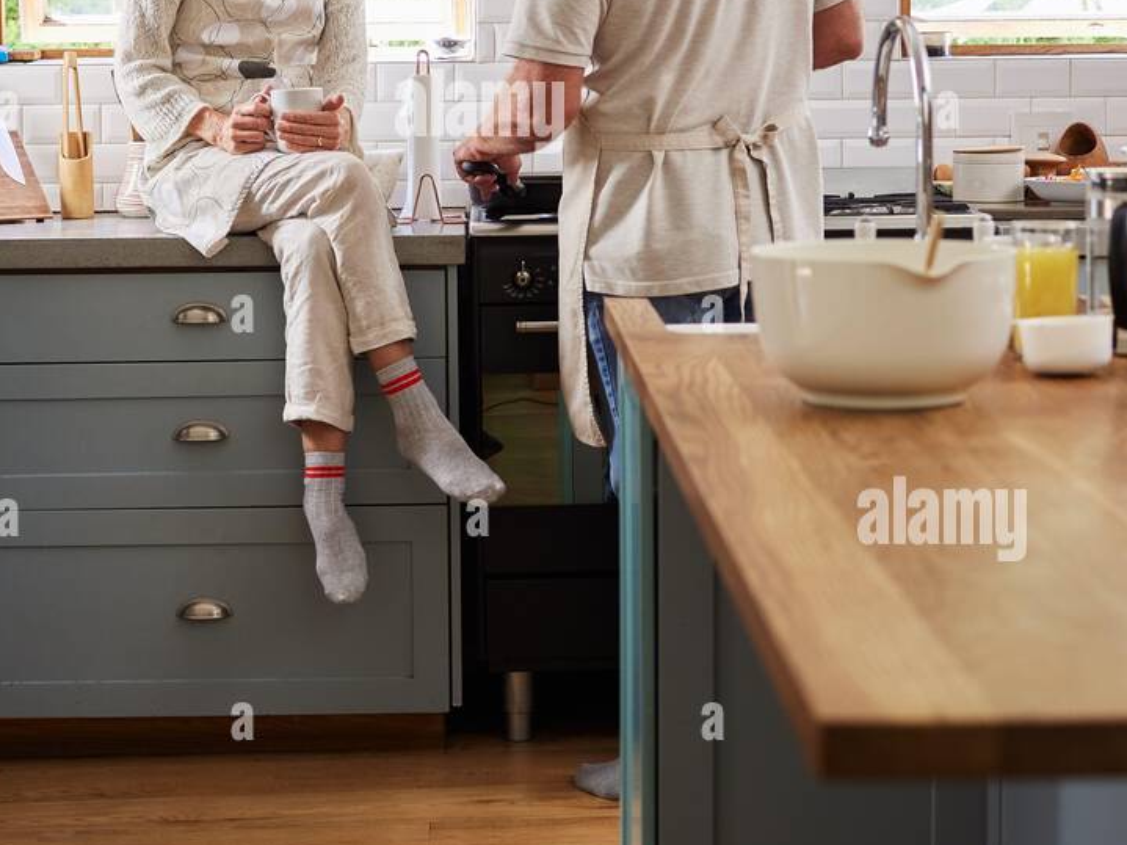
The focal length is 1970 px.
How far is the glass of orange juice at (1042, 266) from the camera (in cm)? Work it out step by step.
Endpoints: (1044, 225), (1044, 318)
Actual size ≈ 8.9 cm
Apparent size = 318 − 225 = 93 px
Depth = focal length × actual size ÷ apparent size = 1970 × 8.9 ÷ 93 = 188.5 cm
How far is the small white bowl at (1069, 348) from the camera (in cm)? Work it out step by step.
Endpoints: (1015, 348), (1113, 343)
Actual size ≈ 8.9 cm
Apparent size = √((1113 − 1015)² + (348 − 343)²) = 98 px
Depth = focal length × actual size ÷ apparent size = 1970 × 8.9 ÷ 98 = 178.9 cm
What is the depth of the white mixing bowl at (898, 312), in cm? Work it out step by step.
Endpoints: (755, 319), (1015, 319)
Actual size ≈ 20.9 cm
Apparent size = 1015 − 755 = 260 px
Depth = focal length × actual size ÷ apparent size = 1970 × 20.9 ÷ 260 = 158.4 cm
